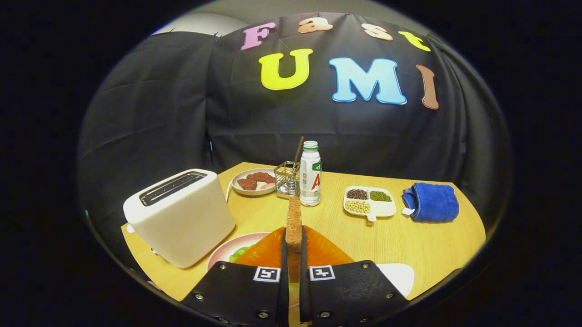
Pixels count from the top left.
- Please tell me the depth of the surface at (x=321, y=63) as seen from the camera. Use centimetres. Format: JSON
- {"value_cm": 56.4}
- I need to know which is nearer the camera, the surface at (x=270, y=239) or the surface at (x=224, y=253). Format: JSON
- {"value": "surface at (x=270, y=239)"}
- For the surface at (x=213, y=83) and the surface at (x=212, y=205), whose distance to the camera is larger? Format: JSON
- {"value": "surface at (x=213, y=83)"}
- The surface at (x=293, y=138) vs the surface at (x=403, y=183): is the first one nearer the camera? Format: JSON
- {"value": false}
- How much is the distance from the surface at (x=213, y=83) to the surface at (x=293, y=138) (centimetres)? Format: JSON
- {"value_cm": 81.5}
